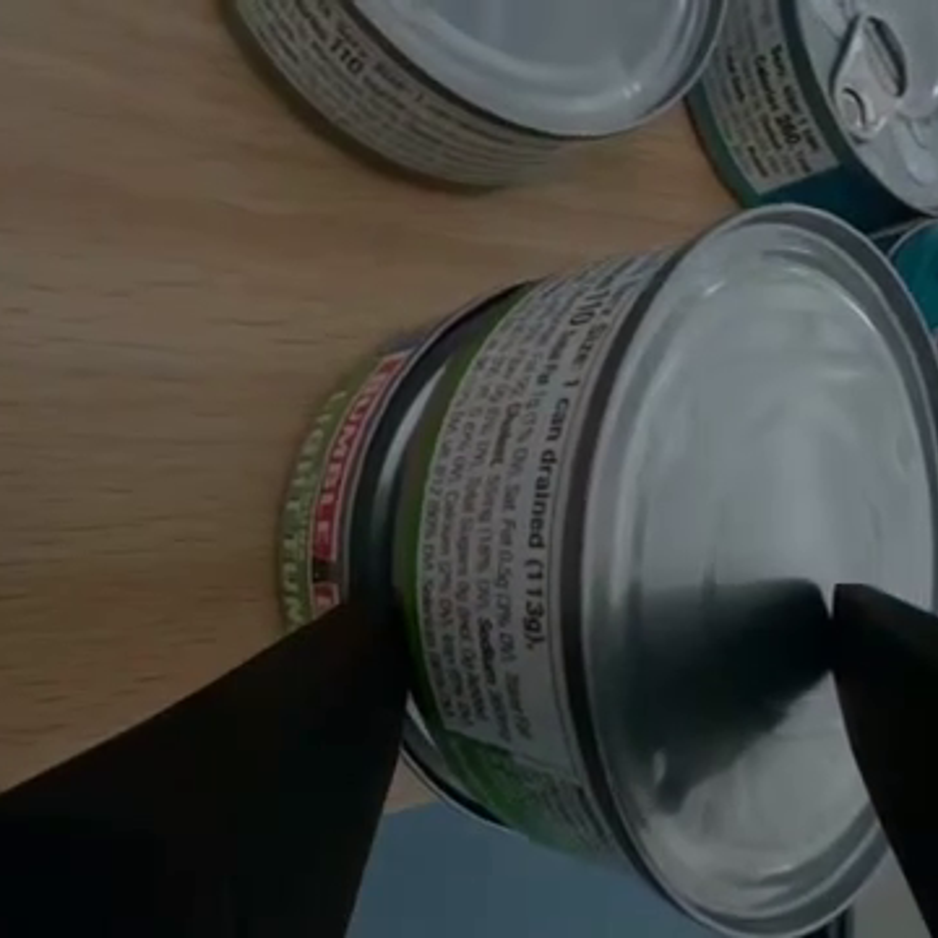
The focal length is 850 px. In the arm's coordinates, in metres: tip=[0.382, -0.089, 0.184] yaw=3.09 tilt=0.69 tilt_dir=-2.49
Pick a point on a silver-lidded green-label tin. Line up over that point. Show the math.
Silver-lidded green-label tin: at (699, 532)
Going straight down, the gripper lands at: (616, 616)
Error right in the picture ≈ -0.002 m
Error up in the picture ≈ 0.010 m
Picture right, in the arm's axes = (cos(yaw), sin(yaw)) = (cos(3.09), sin(3.09)) = (-0.999, 0.052)
Picture up, in the arm's axes = (-sin(yaw), cos(yaw)) = (-0.052, -0.999)
Move = error right · picture right + error up · picture up = -0.002 · (-0.999, 0.052) + 0.010 · (-0.052, -0.999) = (0.001, -0.010) m
Goal = tip + move = (0.382, -0.089) + (0.001, -0.010) = (0.383, -0.099) m
Distance to move = √(0.001² + (-0.010)²) = 0.010 m
Lined up already (within 0.02 m)? 0.010 < 0.02, so yes
